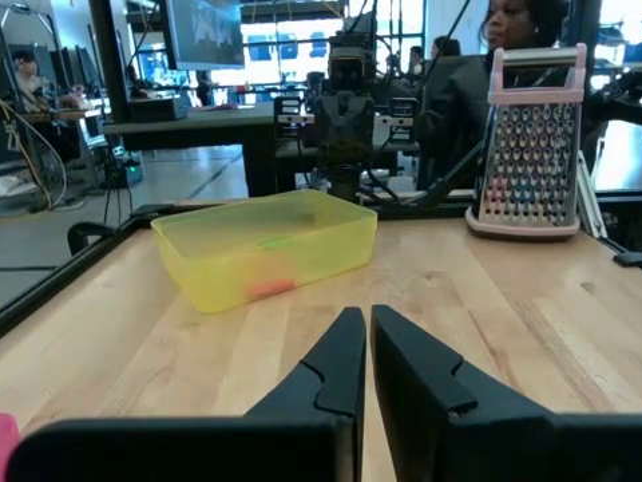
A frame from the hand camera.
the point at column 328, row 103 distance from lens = 20.6 inches
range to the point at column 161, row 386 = 14.7 inches
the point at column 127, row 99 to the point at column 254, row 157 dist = 13.8 inches
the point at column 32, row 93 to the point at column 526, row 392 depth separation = 134.9 inches
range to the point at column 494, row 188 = 25.2 inches
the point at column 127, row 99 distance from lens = 42.9 inches
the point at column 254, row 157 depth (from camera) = 43.0 inches
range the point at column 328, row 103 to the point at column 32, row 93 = 167.8 inches
